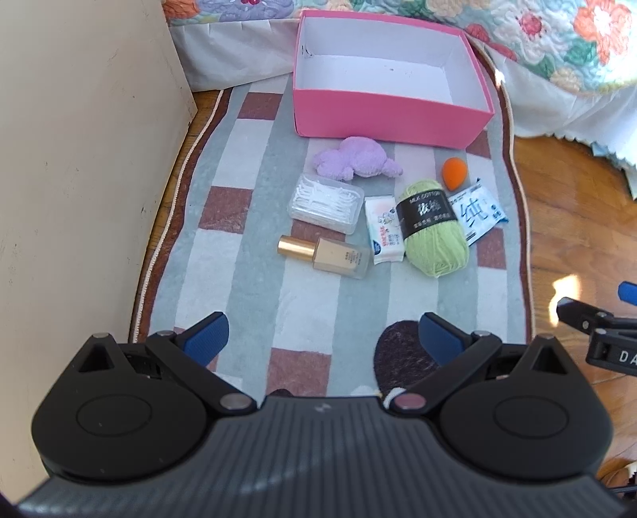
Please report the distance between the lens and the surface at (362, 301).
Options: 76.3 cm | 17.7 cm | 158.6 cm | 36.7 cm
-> 36.7 cm
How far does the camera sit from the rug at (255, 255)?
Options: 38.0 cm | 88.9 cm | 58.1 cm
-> 38.0 cm
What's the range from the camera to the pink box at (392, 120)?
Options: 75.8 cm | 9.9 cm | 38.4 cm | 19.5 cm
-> 38.4 cm
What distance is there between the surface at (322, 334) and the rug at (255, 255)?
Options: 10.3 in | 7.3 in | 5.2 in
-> 5.2 in
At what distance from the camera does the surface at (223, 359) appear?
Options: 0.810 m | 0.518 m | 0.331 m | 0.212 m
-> 0.331 m
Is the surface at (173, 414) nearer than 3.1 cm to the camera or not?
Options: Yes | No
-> No
